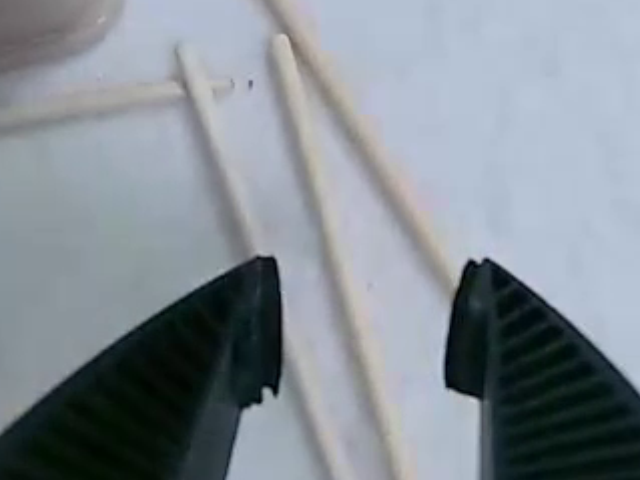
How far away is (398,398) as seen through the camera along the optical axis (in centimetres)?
20.8

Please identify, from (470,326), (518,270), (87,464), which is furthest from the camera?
(518,270)

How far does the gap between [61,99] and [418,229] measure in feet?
0.32

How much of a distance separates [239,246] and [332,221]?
23mm

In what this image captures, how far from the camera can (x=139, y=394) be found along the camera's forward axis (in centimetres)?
10.7

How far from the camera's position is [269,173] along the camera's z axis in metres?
0.22

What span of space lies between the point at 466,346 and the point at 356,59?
0.11 meters

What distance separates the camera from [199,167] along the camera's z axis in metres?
0.22

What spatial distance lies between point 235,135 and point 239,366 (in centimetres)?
10.9

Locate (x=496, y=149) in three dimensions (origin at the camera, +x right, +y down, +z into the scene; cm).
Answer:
(4.2, -2.1, 21.1)

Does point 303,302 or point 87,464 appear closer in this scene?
point 87,464

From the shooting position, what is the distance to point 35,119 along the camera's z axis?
0.23 metres

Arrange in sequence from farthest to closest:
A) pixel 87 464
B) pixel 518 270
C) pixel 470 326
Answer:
pixel 518 270
pixel 470 326
pixel 87 464

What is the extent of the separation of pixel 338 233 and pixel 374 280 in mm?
14

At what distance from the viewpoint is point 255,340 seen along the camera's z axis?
0.419 ft

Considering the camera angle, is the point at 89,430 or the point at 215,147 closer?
the point at 89,430

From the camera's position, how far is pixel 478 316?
126mm

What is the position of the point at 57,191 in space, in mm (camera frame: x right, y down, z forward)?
(-66, -12, 229)

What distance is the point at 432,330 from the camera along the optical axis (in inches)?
8.20

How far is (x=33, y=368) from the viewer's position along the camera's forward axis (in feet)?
0.73

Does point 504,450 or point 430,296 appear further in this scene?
point 430,296

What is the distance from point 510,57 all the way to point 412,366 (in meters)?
0.08

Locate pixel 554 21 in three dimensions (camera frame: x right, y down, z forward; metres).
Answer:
(0.056, -0.052, 0.213)
